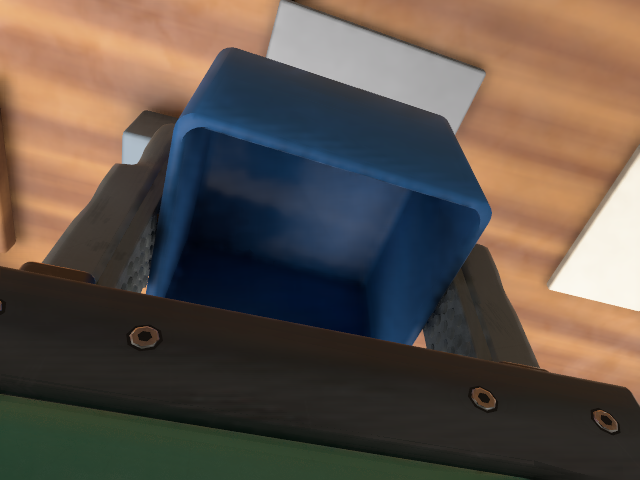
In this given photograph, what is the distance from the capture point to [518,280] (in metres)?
0.405

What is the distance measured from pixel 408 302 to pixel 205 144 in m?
0.072

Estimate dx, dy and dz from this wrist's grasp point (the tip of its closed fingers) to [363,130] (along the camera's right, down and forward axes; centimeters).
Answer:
(1.5, -0.8, -4.4)

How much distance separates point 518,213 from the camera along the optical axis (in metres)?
0.370

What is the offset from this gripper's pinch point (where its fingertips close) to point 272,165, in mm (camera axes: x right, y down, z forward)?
(-10, -5, -6)

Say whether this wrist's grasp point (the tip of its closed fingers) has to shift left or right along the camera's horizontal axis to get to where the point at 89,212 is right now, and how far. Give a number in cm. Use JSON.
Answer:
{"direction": "left", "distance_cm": 4.4}

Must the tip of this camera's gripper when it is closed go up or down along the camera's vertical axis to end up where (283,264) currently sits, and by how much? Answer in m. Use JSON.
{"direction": "down", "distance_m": 0.027}

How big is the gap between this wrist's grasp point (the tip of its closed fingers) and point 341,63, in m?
0.171

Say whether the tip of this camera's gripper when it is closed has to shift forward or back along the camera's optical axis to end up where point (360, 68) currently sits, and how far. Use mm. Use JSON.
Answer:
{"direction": "forward", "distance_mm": 146}

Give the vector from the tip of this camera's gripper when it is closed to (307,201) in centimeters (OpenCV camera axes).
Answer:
(0.1, 0.6, 0.1)

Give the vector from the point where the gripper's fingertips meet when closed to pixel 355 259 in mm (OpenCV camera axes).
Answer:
(17, 25, 15)

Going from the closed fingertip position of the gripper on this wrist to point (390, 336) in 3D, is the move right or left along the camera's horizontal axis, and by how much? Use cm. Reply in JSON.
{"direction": "right", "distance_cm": 2.5}

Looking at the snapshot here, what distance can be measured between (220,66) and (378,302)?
86 mm

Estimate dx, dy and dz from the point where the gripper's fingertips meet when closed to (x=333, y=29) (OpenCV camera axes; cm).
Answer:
(1.2, -10.5, 13.4)

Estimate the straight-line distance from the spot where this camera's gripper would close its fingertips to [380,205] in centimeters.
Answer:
2.5

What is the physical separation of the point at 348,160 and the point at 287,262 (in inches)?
3.15

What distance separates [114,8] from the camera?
306 mm

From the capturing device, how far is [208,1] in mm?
301

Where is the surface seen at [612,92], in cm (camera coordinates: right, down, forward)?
(18.2, -9.2, 31.7)

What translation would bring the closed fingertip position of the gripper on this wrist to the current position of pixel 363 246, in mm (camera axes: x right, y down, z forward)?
(19, 20, 11)
